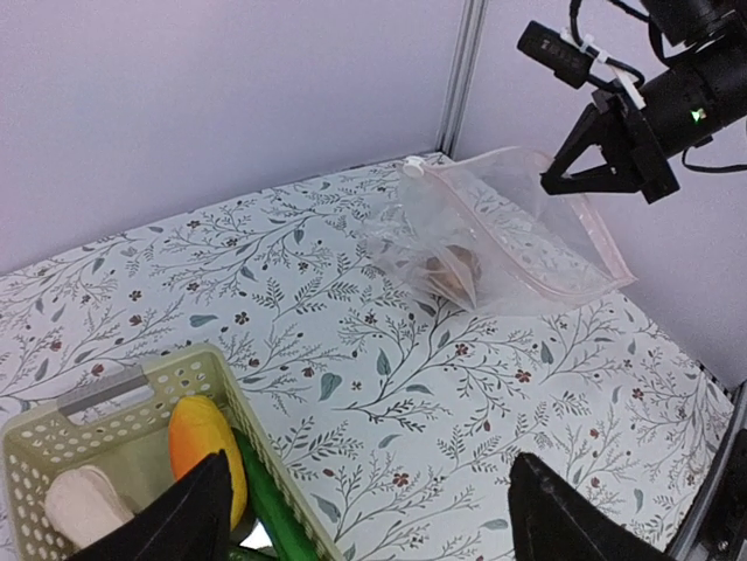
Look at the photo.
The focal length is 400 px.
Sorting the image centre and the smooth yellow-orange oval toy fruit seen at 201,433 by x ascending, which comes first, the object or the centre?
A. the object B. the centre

A. the object

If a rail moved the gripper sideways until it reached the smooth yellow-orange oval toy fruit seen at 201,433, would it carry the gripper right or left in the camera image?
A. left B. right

A. left

